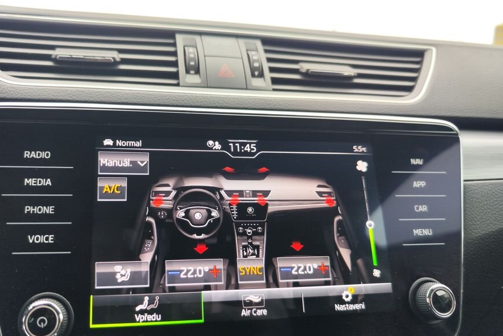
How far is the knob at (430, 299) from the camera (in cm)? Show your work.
Opposite edges: (409, 300), (456, 300)
Physical span ≈ 2.7 cm
Apparent span = 456 - 409 = 47 px
Focal length ≈ 390 px
Depth = focal length × physical span / apparent span = 390 × 2.7 / 47 = 22.4 cm
